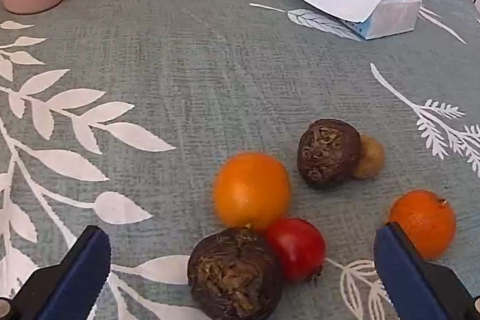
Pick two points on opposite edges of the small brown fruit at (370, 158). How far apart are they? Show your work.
True size ~ 2.4 cm
Edge pixels: (366, 179), (375, 139)
Size in pixels = sqrt((375 - 366)**2 + (179 - 139)**2) = 41 px
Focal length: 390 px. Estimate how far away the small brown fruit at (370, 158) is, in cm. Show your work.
Distance = focal length * true size / size in pixels = 390 * 2.4 / 41 = 22.8 cm
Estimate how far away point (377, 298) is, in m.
0.170
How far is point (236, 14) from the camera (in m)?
0.346
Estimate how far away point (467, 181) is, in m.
0.240
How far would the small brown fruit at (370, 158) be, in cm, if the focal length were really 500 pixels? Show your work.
Distance = focal length * true size / size in pixels = 500 * 2.4 / 41 = 29.3 cm
